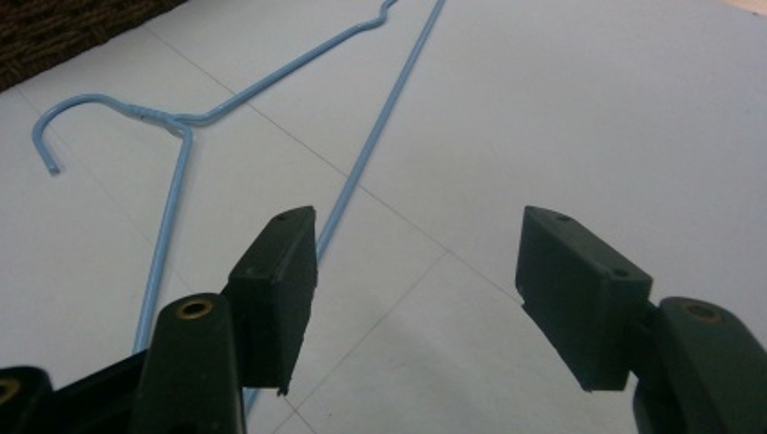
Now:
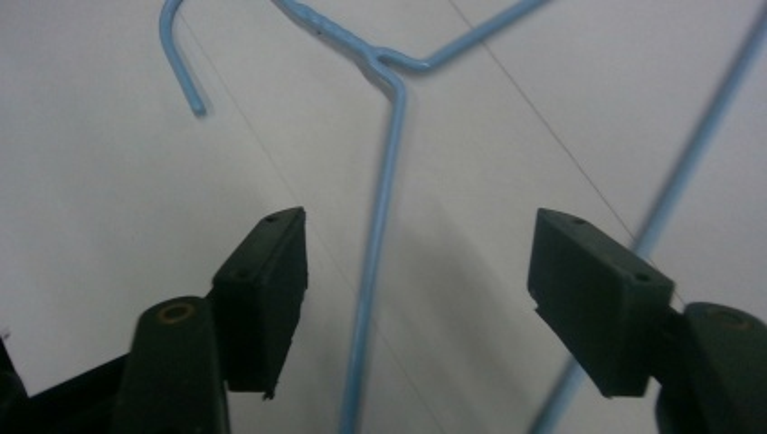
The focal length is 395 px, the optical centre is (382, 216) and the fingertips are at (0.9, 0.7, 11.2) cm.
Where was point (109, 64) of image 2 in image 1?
out of view
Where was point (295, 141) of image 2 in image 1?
[121, 175]
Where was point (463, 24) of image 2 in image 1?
[230, 93]
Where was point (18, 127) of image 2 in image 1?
out of view
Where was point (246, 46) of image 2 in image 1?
[92, 132]
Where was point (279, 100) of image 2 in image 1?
[111, 155]
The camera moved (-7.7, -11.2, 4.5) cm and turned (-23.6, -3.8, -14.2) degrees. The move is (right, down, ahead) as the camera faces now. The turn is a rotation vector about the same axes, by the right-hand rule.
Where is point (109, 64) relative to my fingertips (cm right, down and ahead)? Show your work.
Same point in image 1: out of view, so can't triangulate
Estimated depth ≈ 14.7 cm
Right of the camera = (x − centre x) × depth ÷ focal length = (109 − 382) × 14.7 ÷ 395 = -10.2 cm
Down from the camera = (y − centre y) × depth ÷ focal length = (64 − 216) × 14.7 ÷ 395 = -5.7 cm
From the fingertips = (right, down, depth) − fingertips = (-10.2, -5.7, 14.7) − (0.9, 0.7, 11.2) = (-11.1, -6.4, 3.5) cm
Would the fingertips close on that exact spot? no
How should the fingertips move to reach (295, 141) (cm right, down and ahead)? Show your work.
Same point in image 1: (121, 175)
Lens distortion: small
Without the rotation = (121, 175) rotated by (23.6, 3.8, 14.2) degrees = (157, -73)
Disparity in y = -73 − 141 = -214 px
Pixels from centre = -73 − 216 = -289 px
Depth = (focal length × move down − pixels from centre × move ahead) ÷ disparity = (395 × (-11.2) − (-289) × 4.5) ÷ (-214) = (-4424 − (-1300.5)) ÷ (-214) = -3123.5 ÷ (-214) = 14.6 cm
Right of the camera = (x − centre x) × depth ÷ focal length = (295 − 382) × 14.6 ÷ 395 = -3.2 cm
Down from the camera = (y − centre y) × depth ÷ focal length = (141 − 216) × 14.6 ÷ 395 = -2.8 cm
From the fingertips = (right, down, depth) − fingertips = (-3.2, -2.8, 14.6) − (0.9, 0.7, 11.2) = (-4.1, -3.5, 3.4) cm
Would the fingertips close on that exact spot? no
